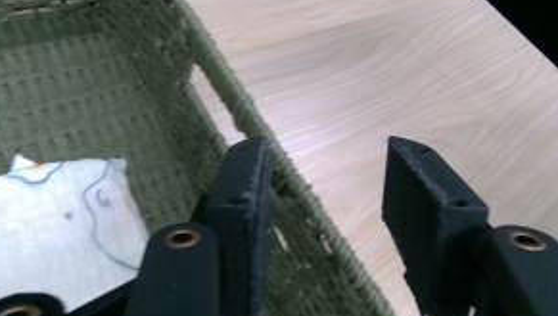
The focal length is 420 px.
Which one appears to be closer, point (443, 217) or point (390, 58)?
point (443, 217)

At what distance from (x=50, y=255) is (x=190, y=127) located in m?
0.103

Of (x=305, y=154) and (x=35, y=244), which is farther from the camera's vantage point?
(x=305, y=154)

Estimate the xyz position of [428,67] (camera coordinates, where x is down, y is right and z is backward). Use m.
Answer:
(-0.098, 0.164, -0.446)

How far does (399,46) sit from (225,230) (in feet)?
1.394

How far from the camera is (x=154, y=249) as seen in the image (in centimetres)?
6.7

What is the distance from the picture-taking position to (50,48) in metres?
0.307

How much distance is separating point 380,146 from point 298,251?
0.640ft

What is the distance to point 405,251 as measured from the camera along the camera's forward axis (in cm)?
9.1

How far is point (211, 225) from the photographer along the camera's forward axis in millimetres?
76

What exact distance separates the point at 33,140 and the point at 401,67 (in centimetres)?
34.0

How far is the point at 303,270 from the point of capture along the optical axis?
19.6 cm

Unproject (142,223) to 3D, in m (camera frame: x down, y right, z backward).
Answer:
(0.039, -0.082, -0.254)

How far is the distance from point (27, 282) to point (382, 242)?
22.8cm

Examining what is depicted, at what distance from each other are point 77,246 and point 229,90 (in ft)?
0.403

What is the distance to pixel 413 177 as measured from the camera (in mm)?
86

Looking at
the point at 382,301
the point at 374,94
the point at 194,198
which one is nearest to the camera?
the point at 382,301

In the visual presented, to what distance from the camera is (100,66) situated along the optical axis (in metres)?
0.312

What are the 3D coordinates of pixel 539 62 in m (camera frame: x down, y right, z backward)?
(-0.125, 0.341, -0.527)

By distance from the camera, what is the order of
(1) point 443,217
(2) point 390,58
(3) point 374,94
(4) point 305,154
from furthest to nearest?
(2) point 390,58
(3) point 374,94
(4) point 305,154
(1) point 443,217

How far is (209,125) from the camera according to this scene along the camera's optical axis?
0.234 metres

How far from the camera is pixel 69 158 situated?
271 millimetres

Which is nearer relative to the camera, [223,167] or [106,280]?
[223,167]
